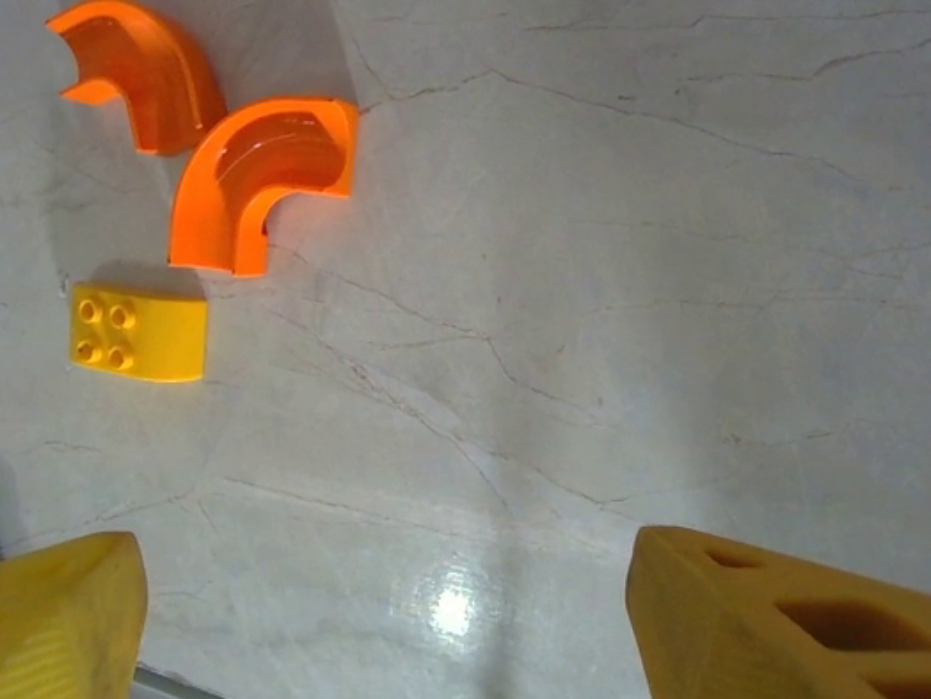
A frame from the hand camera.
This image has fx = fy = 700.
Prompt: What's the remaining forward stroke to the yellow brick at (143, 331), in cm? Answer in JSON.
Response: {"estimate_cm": 16.7}

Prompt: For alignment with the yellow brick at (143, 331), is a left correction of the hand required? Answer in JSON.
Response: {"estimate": true}

